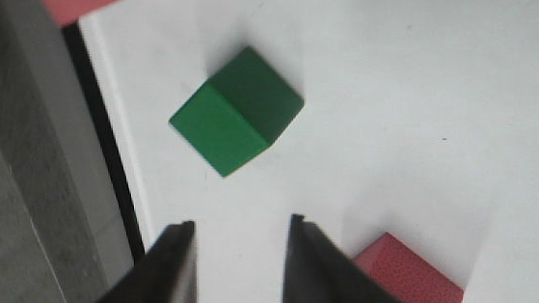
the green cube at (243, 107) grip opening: 61mm.
